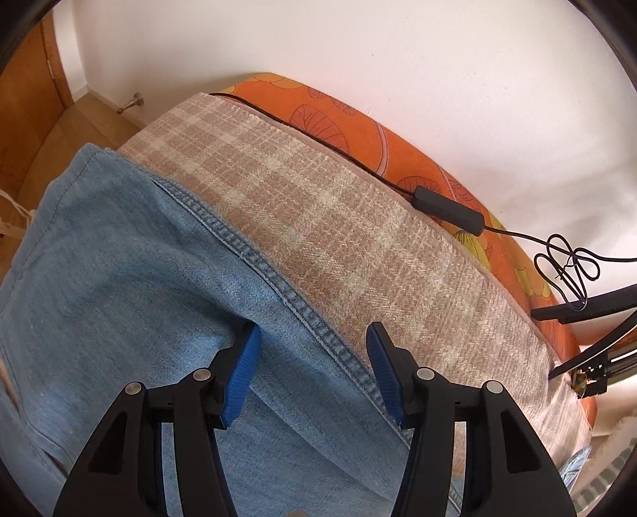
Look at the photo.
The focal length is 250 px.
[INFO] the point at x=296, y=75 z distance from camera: 8.9 in
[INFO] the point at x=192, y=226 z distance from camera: 4.6 in
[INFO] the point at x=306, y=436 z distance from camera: 4.0 in
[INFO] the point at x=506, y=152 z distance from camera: 6.5 in
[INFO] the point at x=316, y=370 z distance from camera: 4.2 in
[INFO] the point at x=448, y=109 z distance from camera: 6.8 in
